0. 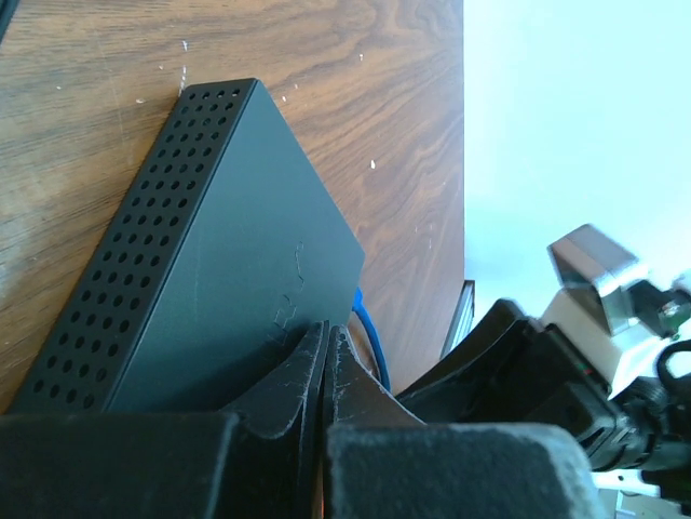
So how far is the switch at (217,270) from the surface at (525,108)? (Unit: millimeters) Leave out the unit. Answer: 607
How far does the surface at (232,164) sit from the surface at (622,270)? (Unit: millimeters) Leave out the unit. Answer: 170
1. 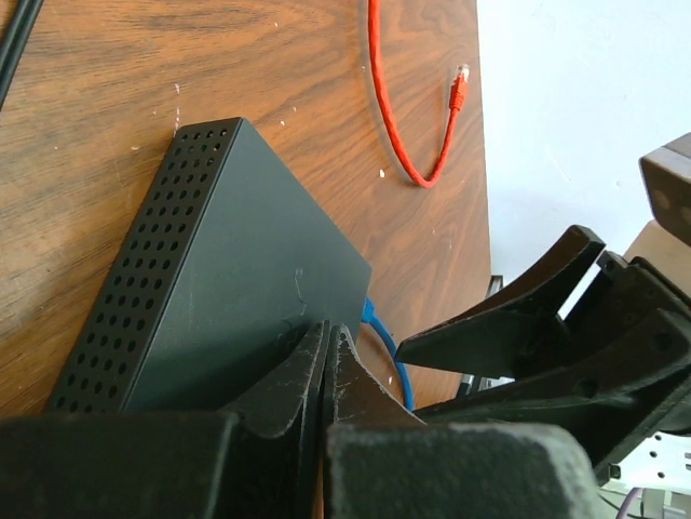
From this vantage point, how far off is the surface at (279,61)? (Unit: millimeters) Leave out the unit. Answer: 166
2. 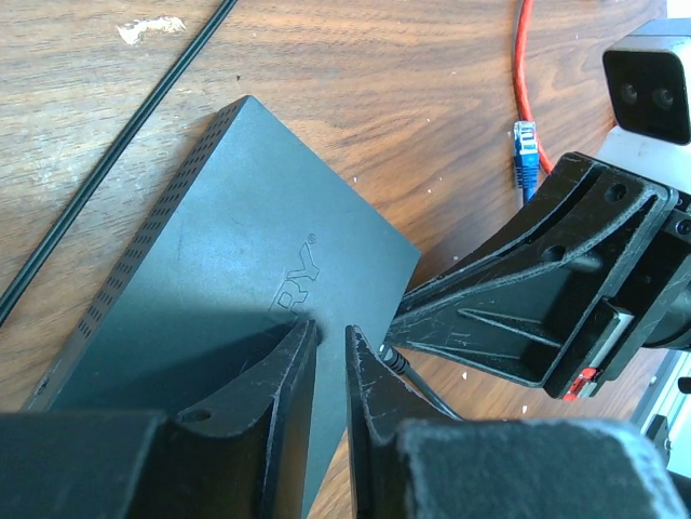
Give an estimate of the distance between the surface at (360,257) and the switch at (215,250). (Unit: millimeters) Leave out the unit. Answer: 58
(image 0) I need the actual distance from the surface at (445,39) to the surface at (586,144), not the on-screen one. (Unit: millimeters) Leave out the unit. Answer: 282
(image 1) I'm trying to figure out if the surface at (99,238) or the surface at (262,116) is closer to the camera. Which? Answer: surface at (99,238)
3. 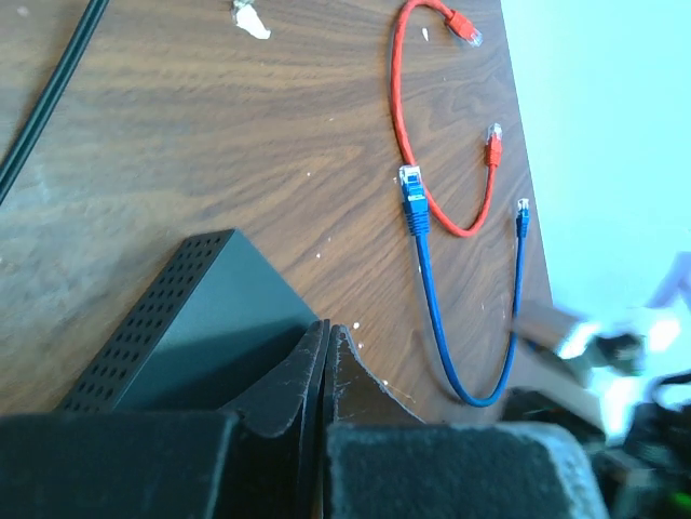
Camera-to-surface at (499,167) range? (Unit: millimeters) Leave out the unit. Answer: 445
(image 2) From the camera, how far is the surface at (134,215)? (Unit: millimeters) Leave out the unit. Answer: 136
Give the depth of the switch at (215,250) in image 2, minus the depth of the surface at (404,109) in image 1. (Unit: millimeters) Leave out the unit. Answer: -168
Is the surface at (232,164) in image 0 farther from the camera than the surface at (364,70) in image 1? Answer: No.
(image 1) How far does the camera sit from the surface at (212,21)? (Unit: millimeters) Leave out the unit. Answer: 135
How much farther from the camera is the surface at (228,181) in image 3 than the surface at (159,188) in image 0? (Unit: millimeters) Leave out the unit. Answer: 56
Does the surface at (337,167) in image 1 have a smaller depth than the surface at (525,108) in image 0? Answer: Yes.
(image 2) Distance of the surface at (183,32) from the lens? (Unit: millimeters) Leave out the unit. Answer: 143
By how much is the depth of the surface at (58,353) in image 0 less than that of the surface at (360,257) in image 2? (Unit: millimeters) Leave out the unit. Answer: 79
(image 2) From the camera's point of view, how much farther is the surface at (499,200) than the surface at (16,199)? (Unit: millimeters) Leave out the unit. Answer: 154
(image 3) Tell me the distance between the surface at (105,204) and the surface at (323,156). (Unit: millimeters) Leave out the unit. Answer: 107
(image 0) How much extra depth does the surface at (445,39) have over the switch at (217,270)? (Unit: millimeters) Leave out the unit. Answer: 335
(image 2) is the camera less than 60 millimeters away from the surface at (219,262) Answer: No.
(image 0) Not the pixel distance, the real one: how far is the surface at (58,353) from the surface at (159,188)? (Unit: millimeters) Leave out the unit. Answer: 41
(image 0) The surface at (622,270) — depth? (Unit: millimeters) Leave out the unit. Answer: 182
